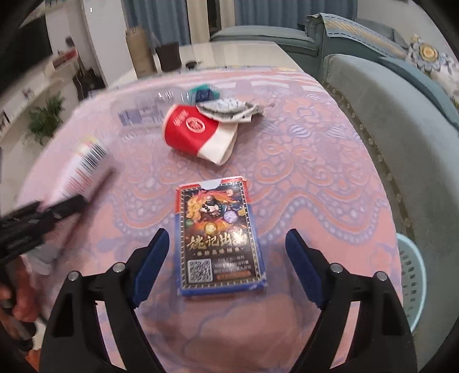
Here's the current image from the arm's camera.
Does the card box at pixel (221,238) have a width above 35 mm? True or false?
true
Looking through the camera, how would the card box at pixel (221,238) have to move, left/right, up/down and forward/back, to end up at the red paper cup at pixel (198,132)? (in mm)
left: 25 mm; up: 89 mm; forward: 48 mm
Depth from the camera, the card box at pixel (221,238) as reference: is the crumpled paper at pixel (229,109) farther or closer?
farther
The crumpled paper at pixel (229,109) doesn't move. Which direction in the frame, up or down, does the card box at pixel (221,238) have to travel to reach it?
up
